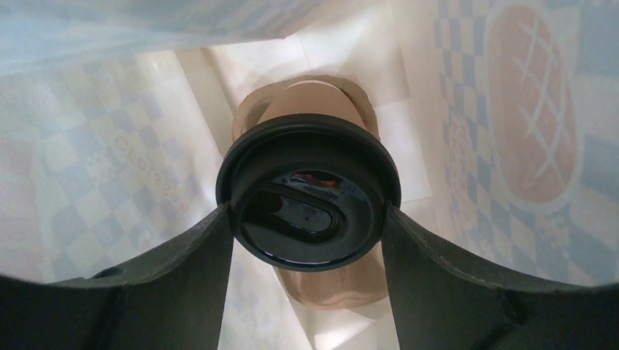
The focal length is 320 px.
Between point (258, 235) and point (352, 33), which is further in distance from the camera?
point (352, 33)

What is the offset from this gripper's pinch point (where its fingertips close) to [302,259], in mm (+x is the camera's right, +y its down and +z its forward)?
(-3, 26, 8)

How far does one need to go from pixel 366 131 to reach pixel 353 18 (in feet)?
0.60

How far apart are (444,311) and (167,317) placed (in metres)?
0.07

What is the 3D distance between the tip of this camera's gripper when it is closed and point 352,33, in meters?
0.20

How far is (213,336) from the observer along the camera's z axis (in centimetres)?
10.8

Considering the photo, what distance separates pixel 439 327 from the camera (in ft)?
0.26

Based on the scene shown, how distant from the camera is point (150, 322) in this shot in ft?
0.21

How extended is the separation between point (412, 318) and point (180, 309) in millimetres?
69

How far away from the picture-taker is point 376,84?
0.979ft

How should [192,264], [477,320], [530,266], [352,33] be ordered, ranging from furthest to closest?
[352,33] → [530,266] → [192,264] → [477,320]

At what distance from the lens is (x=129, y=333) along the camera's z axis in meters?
0.06

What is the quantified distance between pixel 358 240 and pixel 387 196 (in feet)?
0.08

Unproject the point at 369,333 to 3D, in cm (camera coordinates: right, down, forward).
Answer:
(5.9, 16.3, 32.2)

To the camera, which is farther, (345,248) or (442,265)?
(345,248)

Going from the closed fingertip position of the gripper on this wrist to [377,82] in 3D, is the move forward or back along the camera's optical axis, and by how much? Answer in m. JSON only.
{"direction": "forward", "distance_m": 0.148}

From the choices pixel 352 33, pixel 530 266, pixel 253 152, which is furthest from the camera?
pixel 352 33

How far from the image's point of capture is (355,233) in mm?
145

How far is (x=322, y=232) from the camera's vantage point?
15.0cm

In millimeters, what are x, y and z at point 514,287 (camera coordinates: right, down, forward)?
(35, 20, 54)

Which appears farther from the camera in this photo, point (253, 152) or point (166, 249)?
point (253, 152)

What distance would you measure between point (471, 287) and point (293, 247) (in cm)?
9.9

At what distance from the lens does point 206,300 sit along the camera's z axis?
0.327 ft

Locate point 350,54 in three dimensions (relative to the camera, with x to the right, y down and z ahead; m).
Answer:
(0.035, -0.111, 0.287)

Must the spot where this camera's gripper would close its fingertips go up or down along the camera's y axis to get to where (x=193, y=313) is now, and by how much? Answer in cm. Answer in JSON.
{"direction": "down", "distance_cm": 2.3}

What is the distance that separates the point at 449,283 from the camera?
0.242 feet
